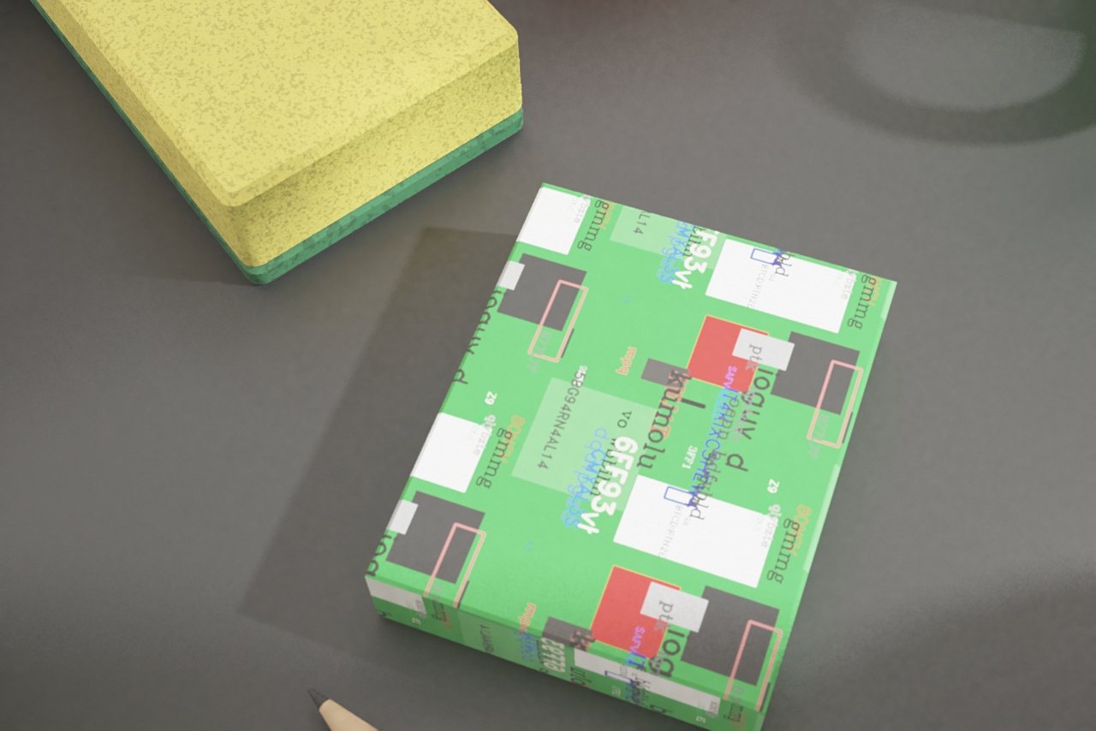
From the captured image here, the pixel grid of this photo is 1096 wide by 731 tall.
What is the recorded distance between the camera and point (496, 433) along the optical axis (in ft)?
0.96

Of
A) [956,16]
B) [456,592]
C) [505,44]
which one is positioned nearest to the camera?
[456,592]

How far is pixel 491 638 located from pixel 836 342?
0.286 ft

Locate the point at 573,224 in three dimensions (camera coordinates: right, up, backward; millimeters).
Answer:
(5, 29, -315)

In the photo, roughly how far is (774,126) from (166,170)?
13.7 centimetres

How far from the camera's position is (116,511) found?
0.31 meters

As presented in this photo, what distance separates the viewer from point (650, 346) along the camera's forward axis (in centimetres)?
30.0

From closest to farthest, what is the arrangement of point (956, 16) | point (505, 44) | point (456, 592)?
point (456, 592)
point (505, 44)
point (956, 16)

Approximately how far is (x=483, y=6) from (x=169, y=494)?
0.398 ft

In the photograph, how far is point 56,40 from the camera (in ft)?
1.22

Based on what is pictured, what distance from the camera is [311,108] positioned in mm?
318

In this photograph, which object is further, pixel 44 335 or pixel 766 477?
pixel 44 335

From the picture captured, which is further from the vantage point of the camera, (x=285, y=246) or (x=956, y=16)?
(x=956, y=16)

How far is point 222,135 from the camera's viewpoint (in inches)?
12.41

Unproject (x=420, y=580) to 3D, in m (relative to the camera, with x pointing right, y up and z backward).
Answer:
(-0.023, -0.039, -0.278)

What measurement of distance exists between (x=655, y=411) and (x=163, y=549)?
0.10 metres

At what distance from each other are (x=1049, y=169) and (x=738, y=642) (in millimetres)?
141

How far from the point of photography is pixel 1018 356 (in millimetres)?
321

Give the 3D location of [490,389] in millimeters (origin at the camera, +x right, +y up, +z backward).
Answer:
(-11, -5, -297)

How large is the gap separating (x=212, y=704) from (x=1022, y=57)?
0.23 meters

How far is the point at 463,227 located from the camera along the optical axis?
0.34m

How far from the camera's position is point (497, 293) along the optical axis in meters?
0.31
